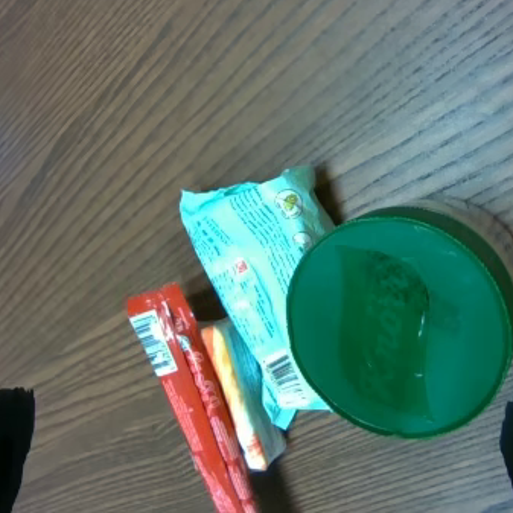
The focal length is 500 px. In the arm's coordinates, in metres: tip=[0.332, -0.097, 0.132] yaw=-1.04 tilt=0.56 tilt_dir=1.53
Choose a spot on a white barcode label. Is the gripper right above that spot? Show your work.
White barcode label: pixel (146, 323)
Spot straight below the gripper: (360, 333)
Error right in the picture ≈ -0.124 m
Error up in the picture ≈ -0.030 m, after correcting for the viewing angle (in raw pixels, the point is above the landing spot)
Picture right, in the arm's axes = (cos(yaw), sin(yaw)) = (cos(-1.04), sin(-1.04)) = (0.506, -0.862)
Picture up, in the arm's axes = (-sin(yaw), cos(yaw)) = (0.862, 0.506)
Move = error right * picture right + error up * picture up = -0.124 * (0.506, -0.862) + (-0.030) * (0.862, 0.506) = (-0.089, 0.092) m
New position = tip + move = (0.332, -0.097) + (-0.089, 0.092) = (0.243, -0.005) m
Length of the move = sqrt((-0.089)^2 + 0.092^2) = 0.128 m
Lined up (within 0.02 m)? 0.128 >= 0.02, so no
